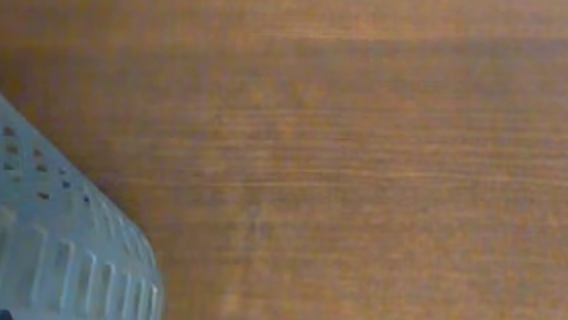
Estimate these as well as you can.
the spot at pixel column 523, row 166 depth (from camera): 40 cm
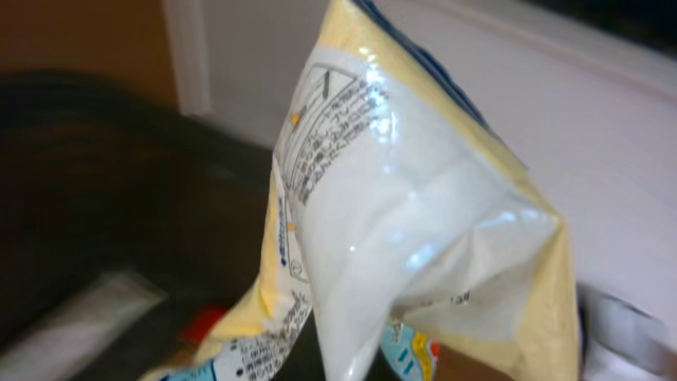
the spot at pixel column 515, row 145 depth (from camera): 49 cm
